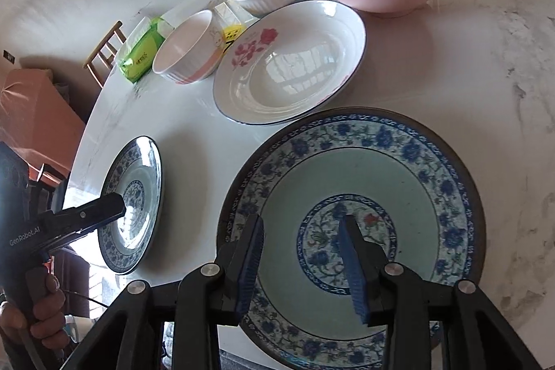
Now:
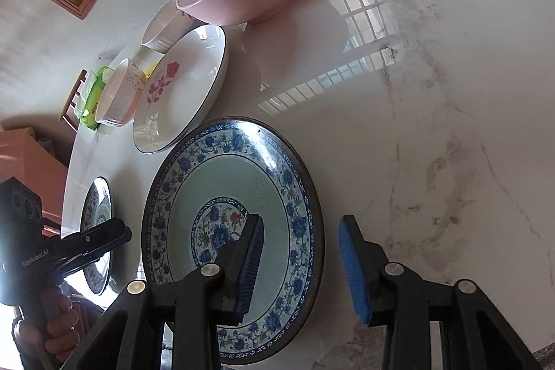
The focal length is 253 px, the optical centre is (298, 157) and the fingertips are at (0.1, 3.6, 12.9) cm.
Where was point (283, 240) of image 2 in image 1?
[429, 249]
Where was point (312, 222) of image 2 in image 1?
[473, 235]
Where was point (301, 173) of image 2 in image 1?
[468, 186]
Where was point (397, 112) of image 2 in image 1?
[526, 148]
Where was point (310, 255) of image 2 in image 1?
[466, 265]
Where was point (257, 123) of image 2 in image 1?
[416, 124]
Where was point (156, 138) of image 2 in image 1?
[254, 107]
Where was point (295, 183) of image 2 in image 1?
[456, 195]
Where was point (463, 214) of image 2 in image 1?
out of view
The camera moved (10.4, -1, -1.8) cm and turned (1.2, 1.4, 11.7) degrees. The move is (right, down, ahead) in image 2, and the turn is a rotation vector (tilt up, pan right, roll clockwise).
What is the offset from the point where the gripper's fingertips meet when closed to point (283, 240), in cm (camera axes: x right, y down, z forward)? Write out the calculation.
In image 1: (429, 249)
Lens distortion: too large to triangulate
Estimated depth ≈ 16.2 cm
Right of the camera ≈ -1.0 cm
Down from the camera ≈ 5.6 cm
Offset = (right, down, depth) − fingertips = (-1.0, 5.6, 16.2) − (0.1, 3.6, 12.9) = (-1.1, 2.0, 3.3) cm
Between the fingers? no
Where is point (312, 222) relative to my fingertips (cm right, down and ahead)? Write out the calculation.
In image 1: (473, 235)
Lens distortion: too large to triangulate
Estimated depth ≈ 14.1 cm
Right of the camera = (x − centre x) × depth / focal length = (312 − 298) × 14.1 / 253 = 0.8 cm
Down from the camera = (y − centre y) × depth / focal length = (222 − 157) × 14.1 / 253 = 3.6 cm
Offset = (right, down, depth) − fingertips = (0.8, 3.6, 14.1) − (0.1, 3.6, 12.9) = (0.7, 0.0, 1.2) cm
Between the fingers? maybe
